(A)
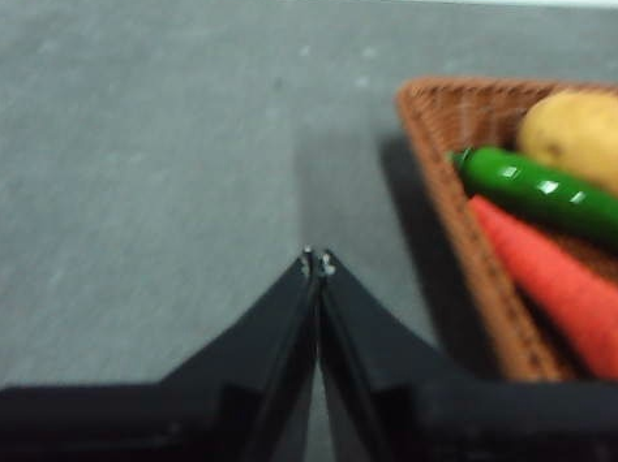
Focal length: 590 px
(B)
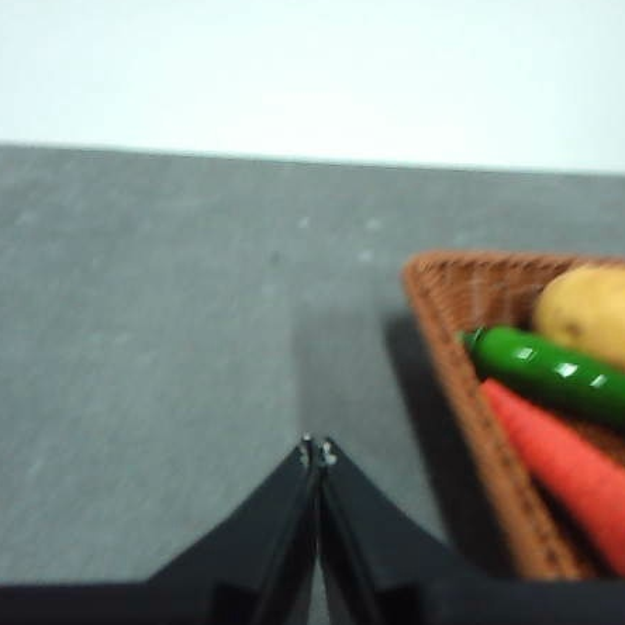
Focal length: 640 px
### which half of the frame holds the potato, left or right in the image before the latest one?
right

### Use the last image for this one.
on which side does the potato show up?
right

